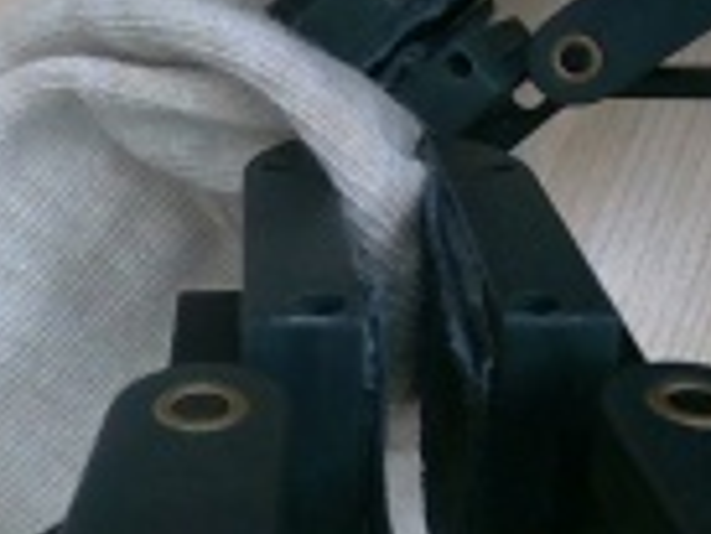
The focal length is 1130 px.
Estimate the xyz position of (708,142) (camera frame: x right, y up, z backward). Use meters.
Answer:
(0.054, 0.019, -0.175)

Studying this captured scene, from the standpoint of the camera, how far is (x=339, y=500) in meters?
0.080

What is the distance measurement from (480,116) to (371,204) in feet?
0.091

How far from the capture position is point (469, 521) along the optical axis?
83 millimetres

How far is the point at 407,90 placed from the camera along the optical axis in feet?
0.385

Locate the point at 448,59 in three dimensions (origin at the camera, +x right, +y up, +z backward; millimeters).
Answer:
(10, 22, -118)

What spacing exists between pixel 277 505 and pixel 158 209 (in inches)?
2.28

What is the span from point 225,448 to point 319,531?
14mm

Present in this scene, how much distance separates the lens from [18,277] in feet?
0.366

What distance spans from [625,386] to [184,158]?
5.4 centimetres

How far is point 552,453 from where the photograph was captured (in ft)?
0.260

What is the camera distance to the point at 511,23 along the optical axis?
0.119 metres

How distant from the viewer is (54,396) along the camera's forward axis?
11.2 centimetres

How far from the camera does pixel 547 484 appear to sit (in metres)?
0.080

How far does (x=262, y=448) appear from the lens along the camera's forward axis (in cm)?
7.0

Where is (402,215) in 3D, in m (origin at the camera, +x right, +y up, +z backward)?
(0.004, 0.005, -0.099)
